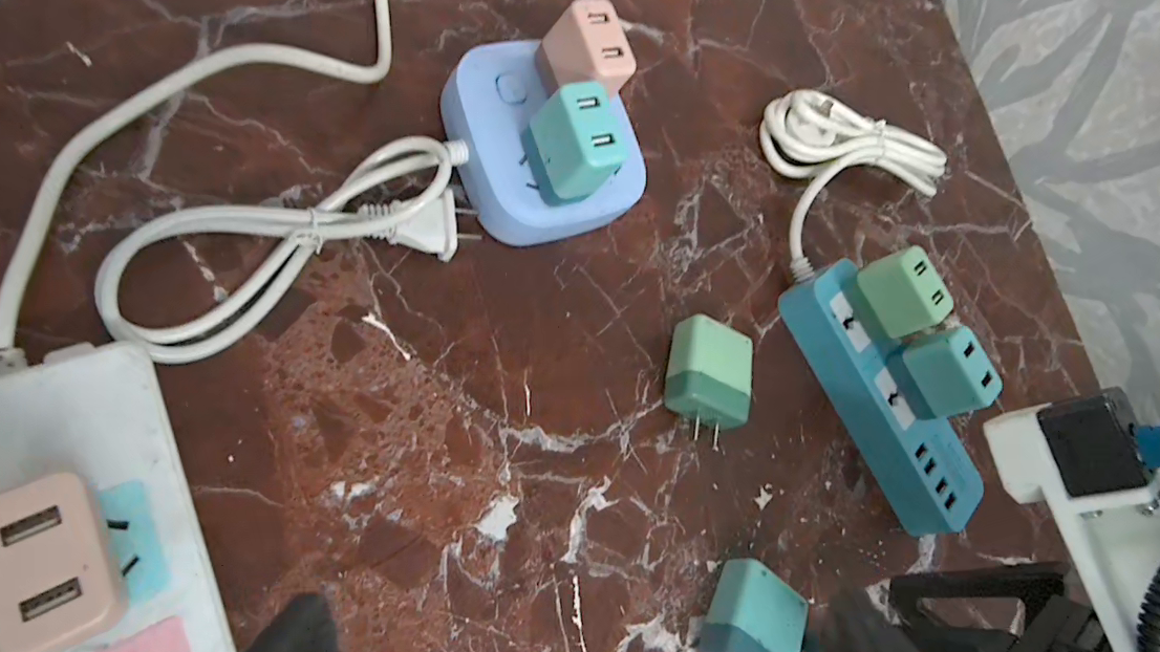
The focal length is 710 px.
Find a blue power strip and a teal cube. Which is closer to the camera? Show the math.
Blue power strip: pixel (909, 446), depth ≈ 41.8 cm
Teal cube: pixel (706, 349), depth ≈ 37.3 cm
Compare the depths: 37.3 < 41.8
Closer to the camera: teal cube
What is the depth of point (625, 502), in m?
0.349
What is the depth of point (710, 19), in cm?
51.6
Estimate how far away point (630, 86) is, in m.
0.451
